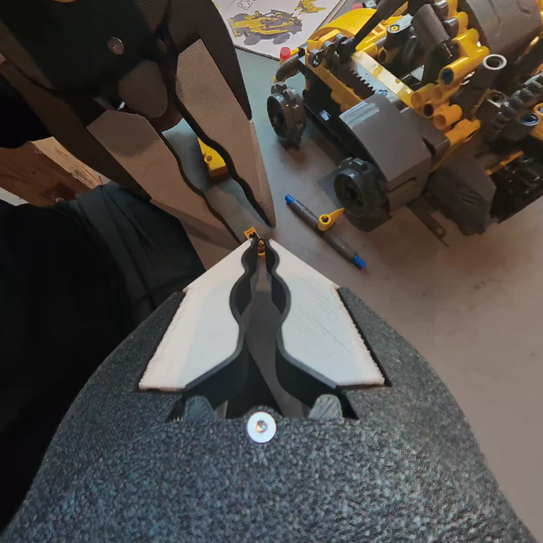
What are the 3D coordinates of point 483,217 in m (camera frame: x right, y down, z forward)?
(0.104, -0.027, 0.126)

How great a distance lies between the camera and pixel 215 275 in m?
0.104

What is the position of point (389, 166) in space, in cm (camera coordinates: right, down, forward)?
(5.4, -4.8, 11.5)

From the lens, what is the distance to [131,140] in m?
0.119

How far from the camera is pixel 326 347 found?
0.075m

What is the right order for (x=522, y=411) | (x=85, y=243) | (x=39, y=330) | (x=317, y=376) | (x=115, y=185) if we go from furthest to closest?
(x=115, y=185) > (x=85, y=243) > (x=39, y=330) > (x=522, y=411) > (x=317, y=376)

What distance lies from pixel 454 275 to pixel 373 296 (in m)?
0.049

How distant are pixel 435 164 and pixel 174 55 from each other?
5.48 inches

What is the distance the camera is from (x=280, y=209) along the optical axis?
0.181m

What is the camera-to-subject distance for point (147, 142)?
122mm

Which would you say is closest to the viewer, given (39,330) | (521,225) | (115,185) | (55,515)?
(55,515)

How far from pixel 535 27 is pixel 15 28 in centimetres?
20.3

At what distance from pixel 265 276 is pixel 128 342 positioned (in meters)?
0.103

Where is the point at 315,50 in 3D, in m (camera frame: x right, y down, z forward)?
(0.023, -0.118, 0.132)

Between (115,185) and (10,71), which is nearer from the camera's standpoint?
(10,71)

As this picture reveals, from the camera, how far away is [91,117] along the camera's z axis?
0.111m

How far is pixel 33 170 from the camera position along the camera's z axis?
0.783m

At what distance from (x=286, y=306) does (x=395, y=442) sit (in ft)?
0.190

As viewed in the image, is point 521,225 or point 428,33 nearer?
point 428,33

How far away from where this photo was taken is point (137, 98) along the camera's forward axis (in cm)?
12.1

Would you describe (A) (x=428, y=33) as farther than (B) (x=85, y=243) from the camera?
No

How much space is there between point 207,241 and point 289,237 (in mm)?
60

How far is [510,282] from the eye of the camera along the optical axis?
14.8cm
